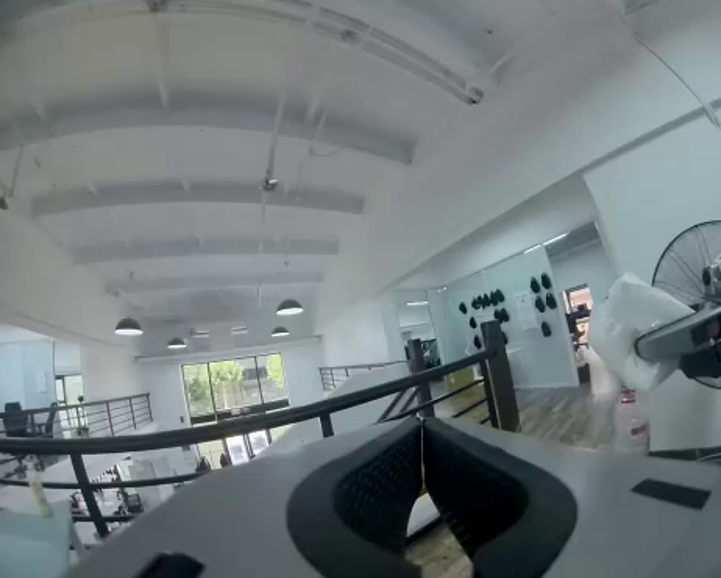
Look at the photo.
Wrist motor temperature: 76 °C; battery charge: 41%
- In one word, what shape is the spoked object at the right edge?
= Round
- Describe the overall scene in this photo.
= This is a bright indoor space with white walls and a high white ceiling, seen from an upper level through a wide-angle lens. Dark railings run along the edge, with a lower floor and large windows beyond them. A wheel with spokes is at the right, and a group of dark objects hangs on a far wall.
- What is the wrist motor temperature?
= The wrist motor temperature is 76 °C.
- Which one is deeper in the image, pixel (381,221) or pixel (570,147)?
= pixel (381,221)
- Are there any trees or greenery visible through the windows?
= Yes, green foliage can be seen outside the windows.
